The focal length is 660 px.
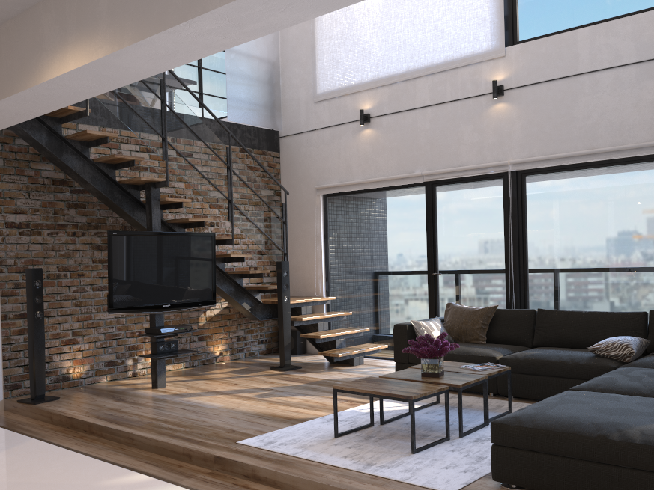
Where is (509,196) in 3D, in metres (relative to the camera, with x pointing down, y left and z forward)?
(-0.49, -1.83, 6.69)

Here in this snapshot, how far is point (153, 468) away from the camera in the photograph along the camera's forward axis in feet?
13.7

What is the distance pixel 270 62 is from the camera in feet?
28.8

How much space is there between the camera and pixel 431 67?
735cm

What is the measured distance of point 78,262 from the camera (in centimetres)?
672

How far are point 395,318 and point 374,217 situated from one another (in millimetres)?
1235

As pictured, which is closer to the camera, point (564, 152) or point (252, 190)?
point (564, 152)

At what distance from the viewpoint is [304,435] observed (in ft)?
14.7

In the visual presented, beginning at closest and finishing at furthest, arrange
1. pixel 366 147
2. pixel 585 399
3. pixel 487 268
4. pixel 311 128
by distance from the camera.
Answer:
pixel 585 399
pixel 487 268
pixel 366 147
pixel 311 128

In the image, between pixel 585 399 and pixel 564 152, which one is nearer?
pixel 585 399

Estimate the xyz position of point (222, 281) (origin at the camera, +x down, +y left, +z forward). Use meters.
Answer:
(0.42, 1.18, 7.50)

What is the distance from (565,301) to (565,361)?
143 centimetres

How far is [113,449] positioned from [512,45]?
5277 mm

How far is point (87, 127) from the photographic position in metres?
6.87

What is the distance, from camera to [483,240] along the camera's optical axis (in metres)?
7.02

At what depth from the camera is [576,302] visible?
20.9 ft

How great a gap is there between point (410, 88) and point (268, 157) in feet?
7.17

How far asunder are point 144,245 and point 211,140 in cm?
135

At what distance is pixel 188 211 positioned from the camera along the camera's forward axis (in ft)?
25.5

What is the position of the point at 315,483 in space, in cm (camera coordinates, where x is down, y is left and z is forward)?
(129, 6, 354)

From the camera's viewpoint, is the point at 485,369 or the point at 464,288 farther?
the point at 464,288

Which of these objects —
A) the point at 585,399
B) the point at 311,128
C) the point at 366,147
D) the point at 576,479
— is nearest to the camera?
the point at 576,479

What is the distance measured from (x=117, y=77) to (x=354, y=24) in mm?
4962
